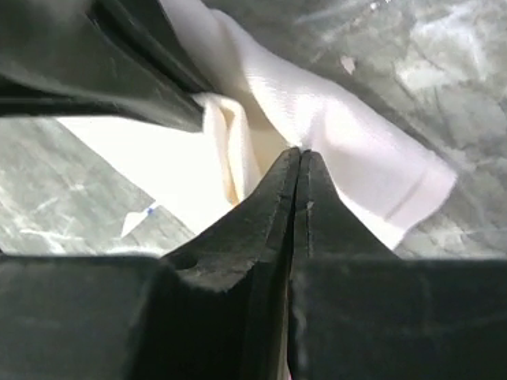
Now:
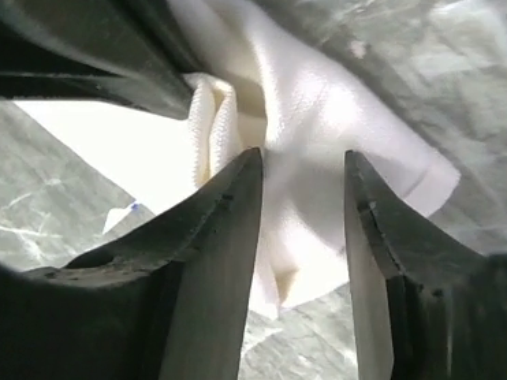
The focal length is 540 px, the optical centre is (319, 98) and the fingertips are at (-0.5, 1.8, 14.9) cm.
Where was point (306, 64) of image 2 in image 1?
[301, 82]
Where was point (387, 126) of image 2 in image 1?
[385, 135]
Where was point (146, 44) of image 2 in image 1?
[153, 74]
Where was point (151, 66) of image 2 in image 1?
[158, 92]
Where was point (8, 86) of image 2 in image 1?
[32, 107]
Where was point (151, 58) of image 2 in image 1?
[157, 85]
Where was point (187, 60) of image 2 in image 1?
[195, 81]
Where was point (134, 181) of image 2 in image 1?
[159, 186]
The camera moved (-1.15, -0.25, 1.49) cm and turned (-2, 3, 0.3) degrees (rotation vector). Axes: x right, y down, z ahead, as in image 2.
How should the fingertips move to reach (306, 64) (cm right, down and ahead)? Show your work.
Same point in image 1: (301, 82)
Lens distortion: small
Without the rotation = (301, 82) rotated by (2, -3, -0.3) degrees = (272, 63)
Disparity in x = 272 − 306 = -34 px
Pixels from centre = 272 − 319 = -47 px
Depth = (focal length × move right − pixels from centre × move ahead) / disparity = (540 × (-1.15) − (-47) × 1.49) / (-34) = (-621 − (-70.03)) / (-34) = -550.97 / (-34) = 16.2 cm
Right of the camera = (x − centre x) × depth / focal length = (306 − 319) × 16.2 / 540 = -0.4 cm
Down from the camera = (y − centre y) × depth / focal length = (64 − 98) × 16.2 / 540 = -1.0 cm
Offset = (right, down, depth) − fingertips = (-0.4, -1.0, 16.2) − (-0.5, 1.8, 14.9) = (0.1, -2.8, 1.3) cm
If I closed now, would that point be between the fingertips? no
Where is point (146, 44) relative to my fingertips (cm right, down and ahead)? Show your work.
Same point in image 1: (153, 74)
Lens distortion: small
Without the rotation = (153, 74) rotated by (2, -3, -0.3) degrees = (121, 55)
Disparity in x = 121 − 146 = -25 px
Pixels from centre = 121 − 319 = -198 px
Depth = (focal length × move right − pixels from centre × move ahead) / disparity = (540 × (-1.15) − (-198) × 1.49) / (-25) = (-621 − (-295.02)) / (-25) = -325.98 / (-25) = 13.0 cm
Right of the camera = (x − centre x) × depth / focal length = (146 − 319) × 13.0 / 540 = -4.2 cm
Down from the camera = (y − centre y) × depth / focal length = (44 − 98) × 13.0 / 540 = -1.3 cm
Offset = (right, down, depth) − fingertips = (-4.2, -1.3, 13.0) − (-0.5, 1.8, 14.9) = (-3.7, -3.1, -1.9) cm
If I closed now, would that point be between the fingertips? no
